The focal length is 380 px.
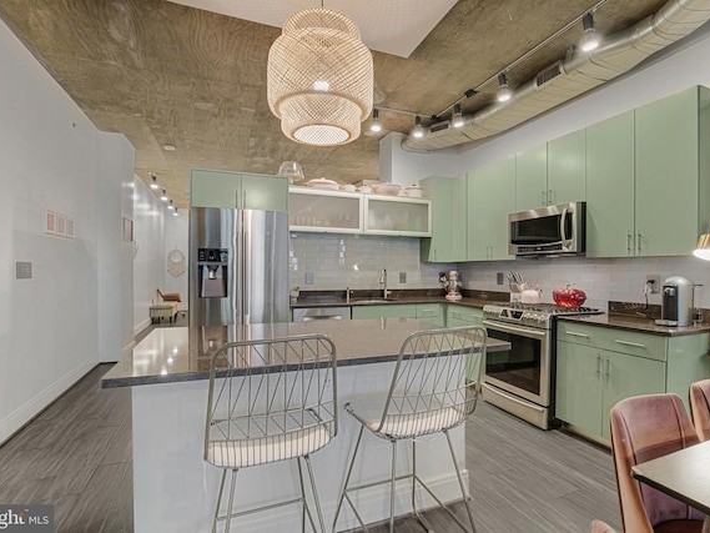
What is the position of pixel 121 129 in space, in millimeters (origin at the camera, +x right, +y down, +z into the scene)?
(-2845, -1680, 4719)

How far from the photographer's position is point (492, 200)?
3912 mm

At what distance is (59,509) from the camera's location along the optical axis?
78.7 inches

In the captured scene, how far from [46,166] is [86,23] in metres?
1.43

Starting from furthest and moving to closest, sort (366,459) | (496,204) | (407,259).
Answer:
(407,259) > (496,204) > (366,459)

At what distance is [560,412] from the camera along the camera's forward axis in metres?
2.83

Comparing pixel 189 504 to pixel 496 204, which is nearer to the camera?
pixel 189 504

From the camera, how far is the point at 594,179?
2888 millimetres

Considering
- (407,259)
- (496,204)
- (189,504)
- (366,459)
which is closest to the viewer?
(189,504)

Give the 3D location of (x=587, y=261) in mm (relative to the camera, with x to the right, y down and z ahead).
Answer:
(2063, -46, 3292)

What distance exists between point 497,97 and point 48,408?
4837 millimetres

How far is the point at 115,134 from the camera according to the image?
487 cm

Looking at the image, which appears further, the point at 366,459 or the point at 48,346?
the point at 48,346

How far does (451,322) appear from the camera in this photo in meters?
4.15

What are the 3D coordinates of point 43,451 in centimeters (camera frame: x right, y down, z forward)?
(-212, 125, 264)

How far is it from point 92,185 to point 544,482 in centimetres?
541

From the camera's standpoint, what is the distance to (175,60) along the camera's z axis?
3.06m

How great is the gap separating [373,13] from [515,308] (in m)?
2.45

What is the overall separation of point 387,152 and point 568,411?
3.42m

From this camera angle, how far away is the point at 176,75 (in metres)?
3.29

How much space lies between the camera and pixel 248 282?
144 inches

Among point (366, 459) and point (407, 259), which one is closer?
point (366, 459)

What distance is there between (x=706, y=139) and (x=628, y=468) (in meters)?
2.34
